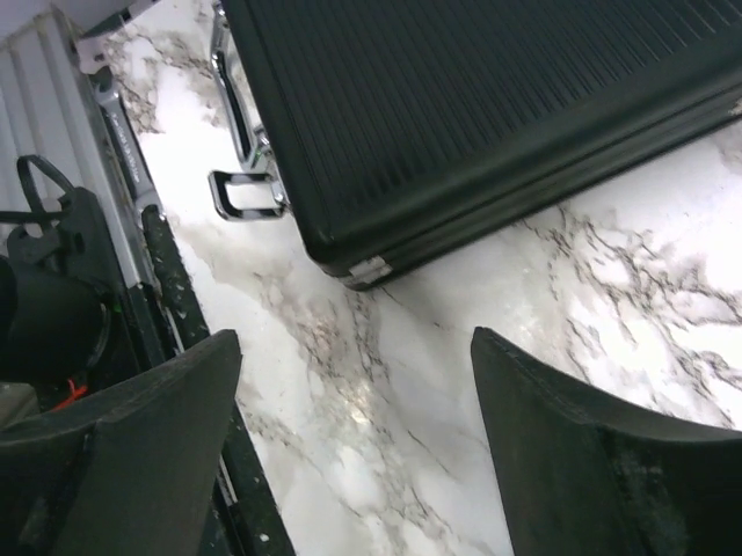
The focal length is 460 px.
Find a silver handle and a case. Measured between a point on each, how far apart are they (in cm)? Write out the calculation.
Silver handle: at (238, 129), depth ≈ 27.9 cm
Case: at (464, 116), depth ≈ 17.6 cm
Offset across the image ≈ 12.2 cm
Depth offset = 27.9 − 17.6 = 10.3 cm
Total distance = √(offset across the image² + depth offset²) = √(12.2² + 10.3²) = 16.0 cm
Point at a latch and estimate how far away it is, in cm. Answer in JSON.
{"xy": [369, 272], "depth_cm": 20.2}
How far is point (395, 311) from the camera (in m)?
0.229
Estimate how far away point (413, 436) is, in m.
0.210
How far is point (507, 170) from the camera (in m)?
0.169
